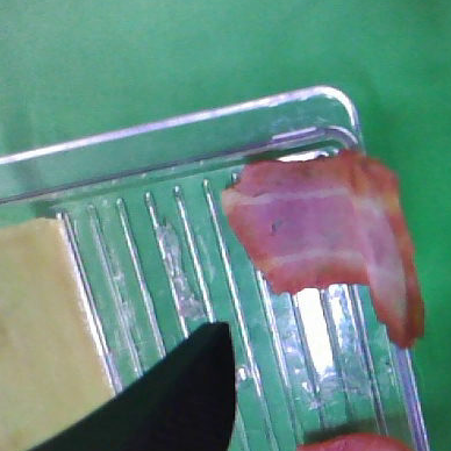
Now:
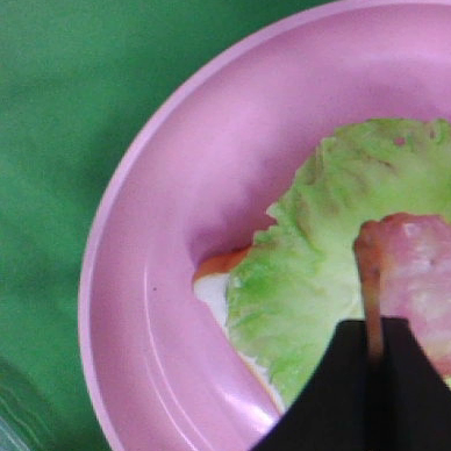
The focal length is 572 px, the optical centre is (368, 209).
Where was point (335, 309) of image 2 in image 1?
out of view
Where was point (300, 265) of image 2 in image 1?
out of view
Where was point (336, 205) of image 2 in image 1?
out of view
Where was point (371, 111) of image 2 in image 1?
out of view
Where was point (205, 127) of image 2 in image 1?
out of view
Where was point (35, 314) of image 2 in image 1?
out of view
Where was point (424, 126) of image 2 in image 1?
out of view
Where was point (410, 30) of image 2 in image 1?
out of view
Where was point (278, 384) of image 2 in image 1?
out of view
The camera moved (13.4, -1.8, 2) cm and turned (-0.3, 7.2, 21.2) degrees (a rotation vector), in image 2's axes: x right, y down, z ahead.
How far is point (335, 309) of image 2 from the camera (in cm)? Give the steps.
Match in image 1: out of view, so can't triangulate
Depth ≈ 19.1 cm
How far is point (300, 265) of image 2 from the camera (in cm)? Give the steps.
Match in image 1: out of view, so can't triangulate
Depth ≈ 18.7 cm
